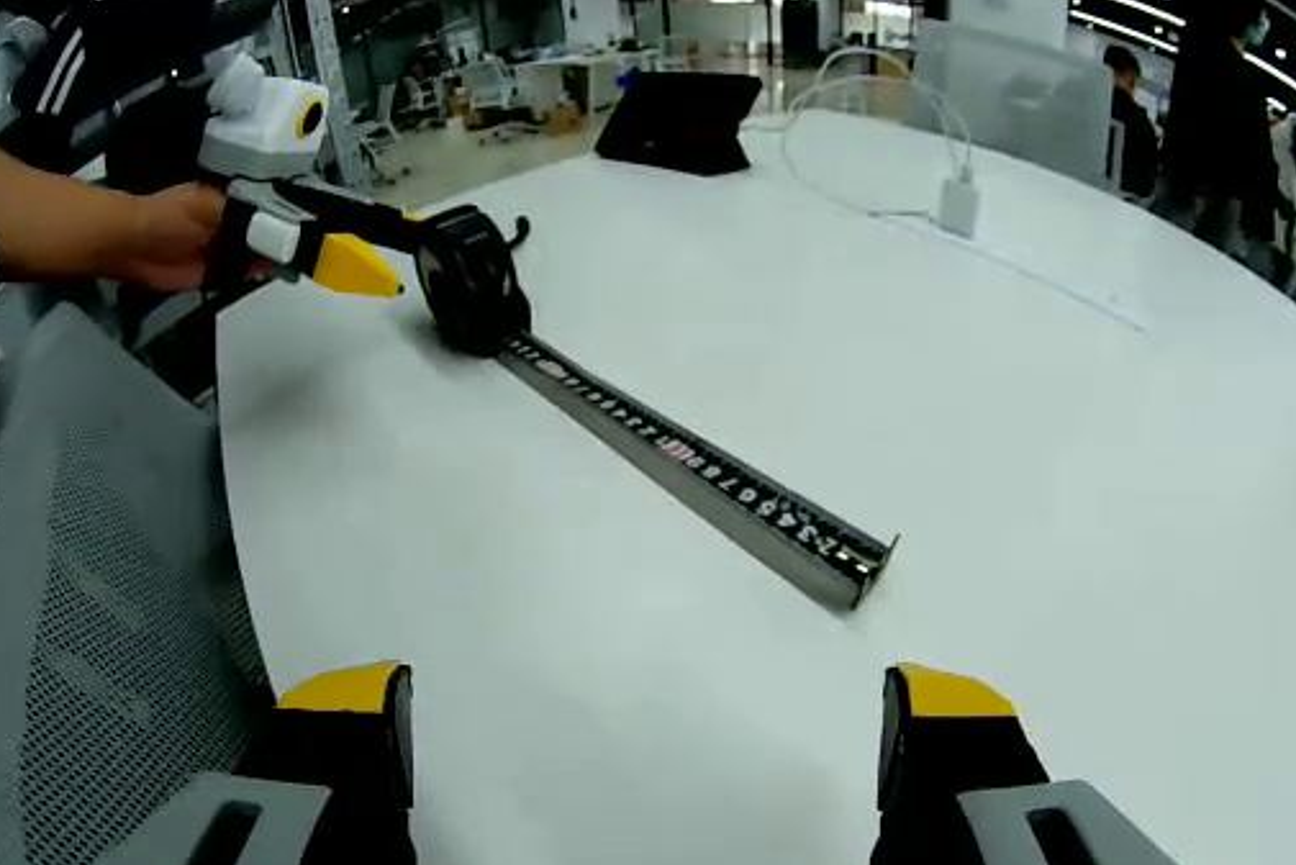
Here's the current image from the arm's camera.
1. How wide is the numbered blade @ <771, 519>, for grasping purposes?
1.1 inches
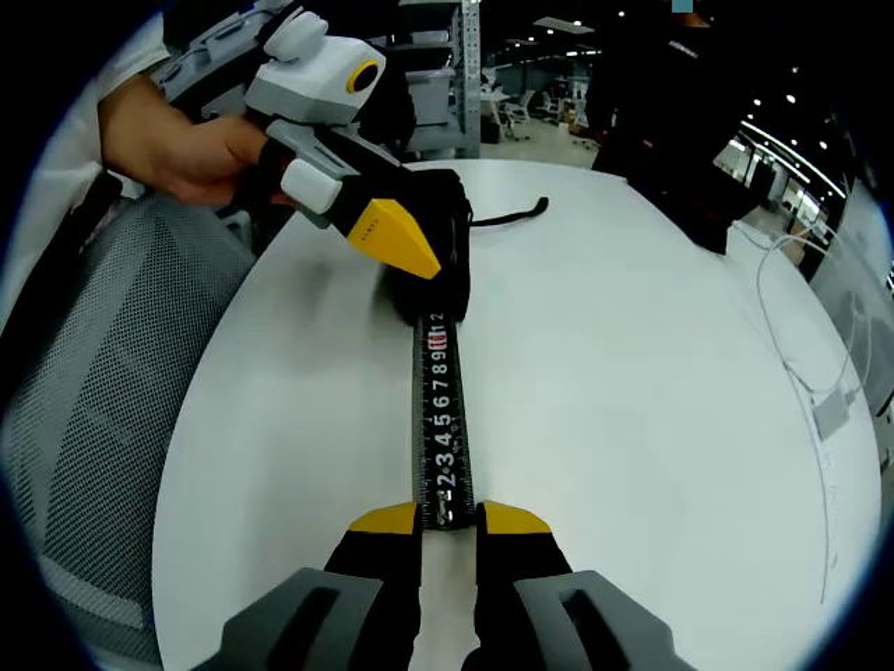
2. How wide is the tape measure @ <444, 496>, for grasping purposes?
0.9 inches
